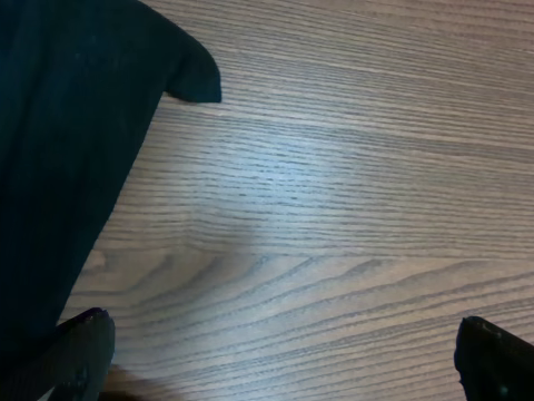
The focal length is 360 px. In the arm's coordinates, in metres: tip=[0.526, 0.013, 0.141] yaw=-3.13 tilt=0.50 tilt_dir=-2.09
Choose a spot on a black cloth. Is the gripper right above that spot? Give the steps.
Black cloth: pixel (55, 70)
Going straight down, the gripper lands at: (225, 245)
Gap right in the image: about -0.094 m
Gap up in the image: about 0.100 m
Image right, in the arm's axes = (cos(yaw), sin(yaw)) = (cos(-3.13), sin(-3.13)) = (-1.000, -0.012)
Image up, in the arm's axes = (-sin(yaw), cos(yaw)) = (0.012, -1.000)
Move = gap right * image right + gap up * image up = -0.094 * (-1.000, -0.012) + 0.100 * (0.012, -1.000) = (0.095, -0.099) m
Goal = tip + move = (0.526, 0.013) + (0.095, -0.099) = (0.621, -0.086) m
Distance to move = sqrt(0.095^2 + (-0.099)^2) = 0.137 m
Lined up (within 0.02 m)? 0.137 >= 0.02, so no
